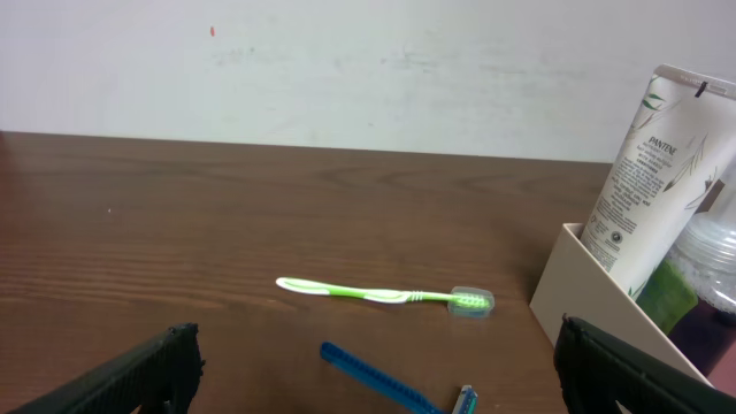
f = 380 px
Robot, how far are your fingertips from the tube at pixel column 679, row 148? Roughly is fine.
9 inches

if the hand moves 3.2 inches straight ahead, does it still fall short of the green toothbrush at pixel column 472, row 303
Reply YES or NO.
YES

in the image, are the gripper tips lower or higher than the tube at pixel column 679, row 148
lower

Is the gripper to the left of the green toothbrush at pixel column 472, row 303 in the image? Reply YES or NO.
YES

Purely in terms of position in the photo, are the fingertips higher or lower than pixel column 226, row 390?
higher

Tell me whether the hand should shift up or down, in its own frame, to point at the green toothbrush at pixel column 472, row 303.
down

